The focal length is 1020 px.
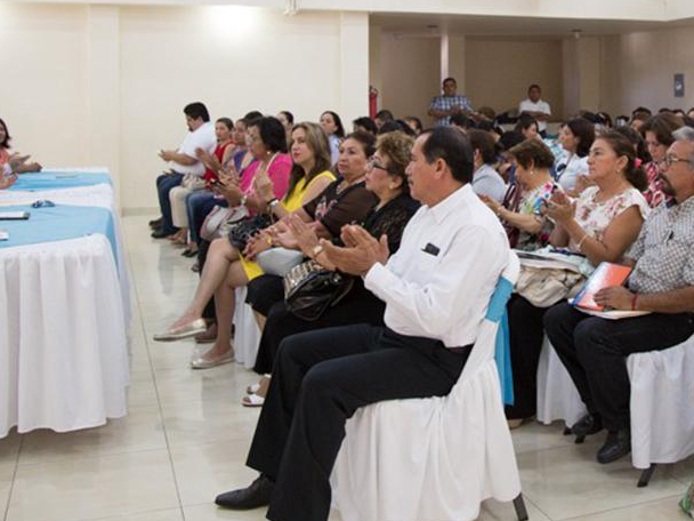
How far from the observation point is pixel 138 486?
3.71 meters

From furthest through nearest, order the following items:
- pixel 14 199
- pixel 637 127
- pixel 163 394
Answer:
pixel 637 127, pixel 14 199, pixel 163 394

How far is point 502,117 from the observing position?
15645 millimetres

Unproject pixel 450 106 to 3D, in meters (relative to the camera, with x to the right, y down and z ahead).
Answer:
(1.51, -2.24, 14.77)

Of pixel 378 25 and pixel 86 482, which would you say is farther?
pixel 378 25

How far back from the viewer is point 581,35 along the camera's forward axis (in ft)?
56.5

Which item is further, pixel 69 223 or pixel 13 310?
pixel 69 223

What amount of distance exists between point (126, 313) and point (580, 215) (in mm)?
2607

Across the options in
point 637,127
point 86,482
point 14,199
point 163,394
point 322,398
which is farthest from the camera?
point 637,127

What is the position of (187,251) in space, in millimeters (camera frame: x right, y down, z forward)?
(-1407, -76, 9270)

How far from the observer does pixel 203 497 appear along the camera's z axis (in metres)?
3.57

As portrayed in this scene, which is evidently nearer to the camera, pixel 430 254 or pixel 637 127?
pixel 430 254

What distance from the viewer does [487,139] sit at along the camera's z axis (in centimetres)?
551

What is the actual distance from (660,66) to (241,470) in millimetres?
14150

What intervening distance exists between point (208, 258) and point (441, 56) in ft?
41.4

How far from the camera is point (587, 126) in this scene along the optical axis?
19.2 ft

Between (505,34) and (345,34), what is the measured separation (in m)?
4.96

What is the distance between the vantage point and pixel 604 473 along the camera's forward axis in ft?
11.8

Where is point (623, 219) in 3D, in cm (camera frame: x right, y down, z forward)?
(108, -16, 390)

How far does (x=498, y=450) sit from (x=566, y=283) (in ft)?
3.62

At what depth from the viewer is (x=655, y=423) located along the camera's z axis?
11.4ft

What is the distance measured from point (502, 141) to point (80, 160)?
7238 mm

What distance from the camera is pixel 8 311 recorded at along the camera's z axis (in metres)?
3.93
